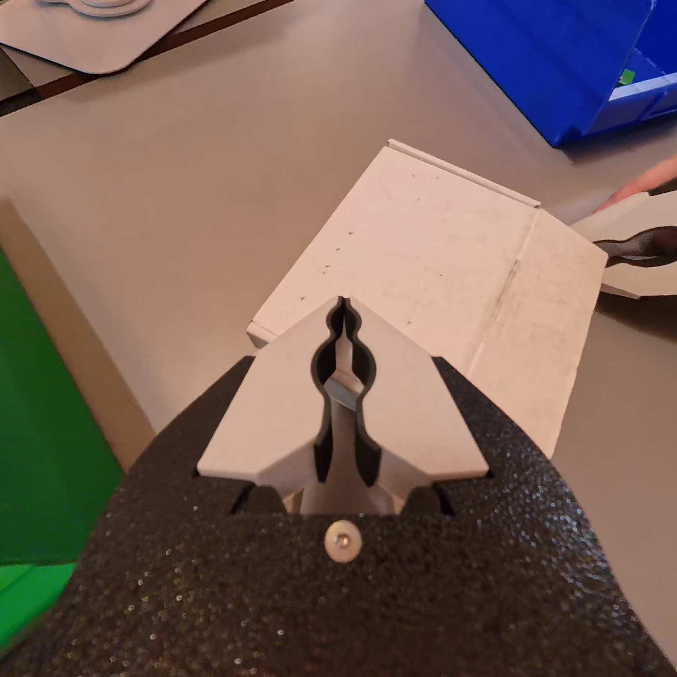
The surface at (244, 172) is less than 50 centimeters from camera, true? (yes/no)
yes
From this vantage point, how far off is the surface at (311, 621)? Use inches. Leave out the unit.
1.7
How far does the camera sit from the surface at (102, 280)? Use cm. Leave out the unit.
21.4
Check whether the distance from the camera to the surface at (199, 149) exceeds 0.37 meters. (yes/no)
no
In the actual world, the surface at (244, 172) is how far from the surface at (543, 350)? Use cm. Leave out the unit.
25.3
